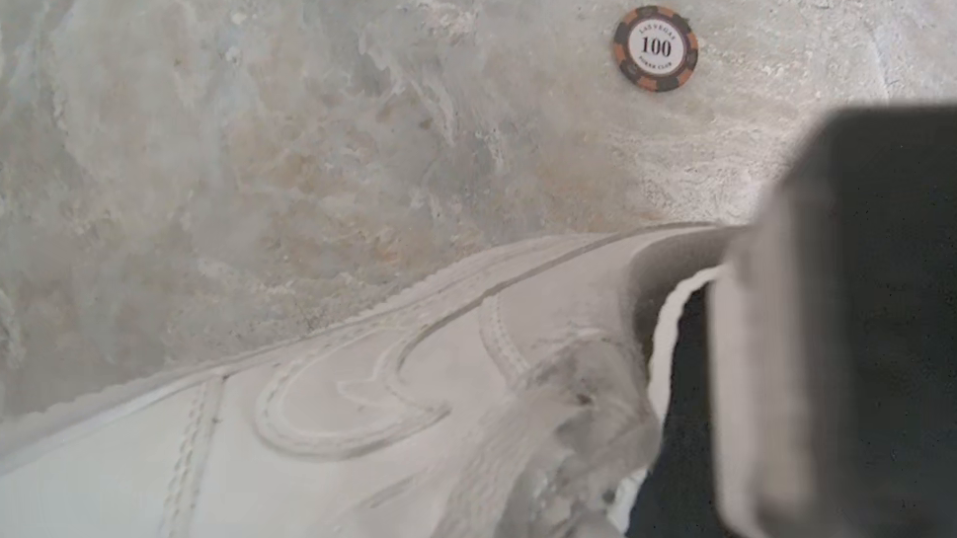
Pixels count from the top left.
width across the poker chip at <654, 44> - 0.040 metres.
